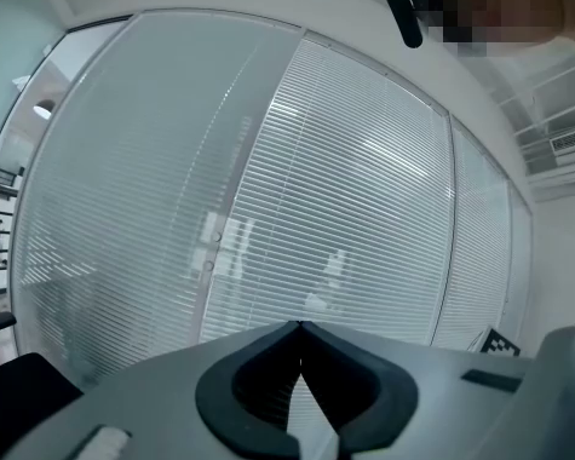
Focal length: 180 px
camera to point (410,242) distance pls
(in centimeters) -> 70.8 centimeters or so.
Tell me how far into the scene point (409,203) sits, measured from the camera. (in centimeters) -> About 72.6 centimeters.
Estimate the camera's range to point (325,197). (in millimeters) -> I'd say 657 millimeters.
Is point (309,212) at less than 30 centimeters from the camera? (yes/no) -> No
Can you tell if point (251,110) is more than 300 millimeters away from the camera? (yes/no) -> Yes
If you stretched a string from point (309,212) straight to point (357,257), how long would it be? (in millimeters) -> Just about 251 millimeters.
